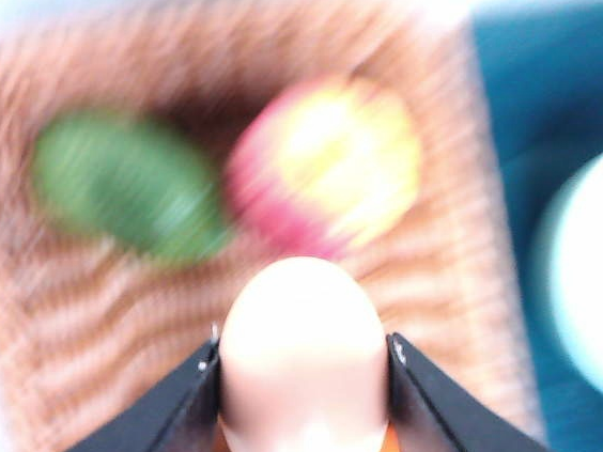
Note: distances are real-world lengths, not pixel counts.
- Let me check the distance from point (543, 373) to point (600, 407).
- 43 millimeters.
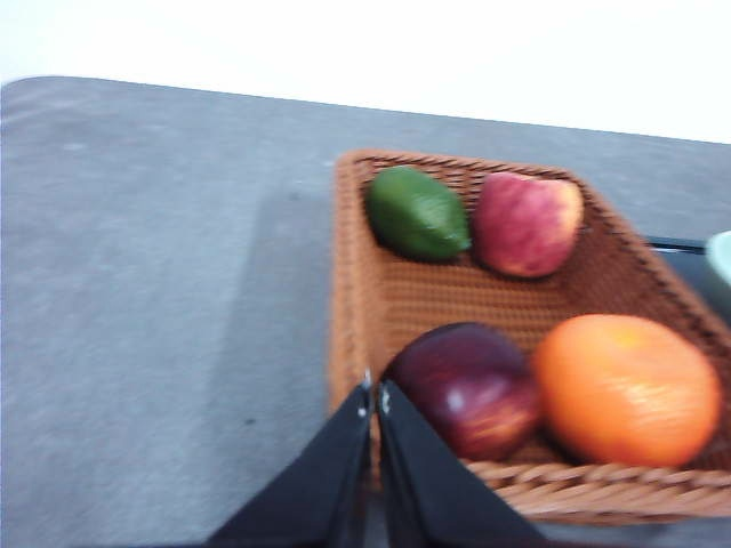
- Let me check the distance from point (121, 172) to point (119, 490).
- 320 millimeters.
